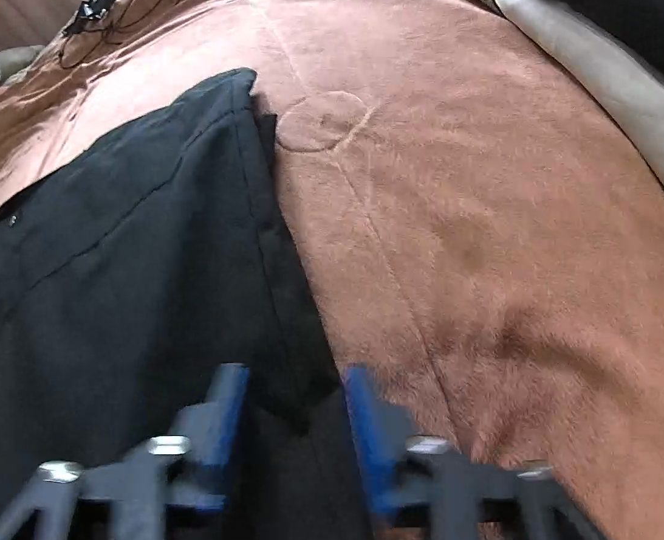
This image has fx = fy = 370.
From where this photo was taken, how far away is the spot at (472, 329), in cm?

About 12.2cm.

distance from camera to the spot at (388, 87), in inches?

That's 7.6in.

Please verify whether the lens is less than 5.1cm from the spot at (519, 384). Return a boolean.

False

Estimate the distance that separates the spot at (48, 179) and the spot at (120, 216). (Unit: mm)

About 167mm, straight-line.

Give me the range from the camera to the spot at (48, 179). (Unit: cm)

Looks like 28.0cm.

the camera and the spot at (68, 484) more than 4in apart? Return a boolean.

False

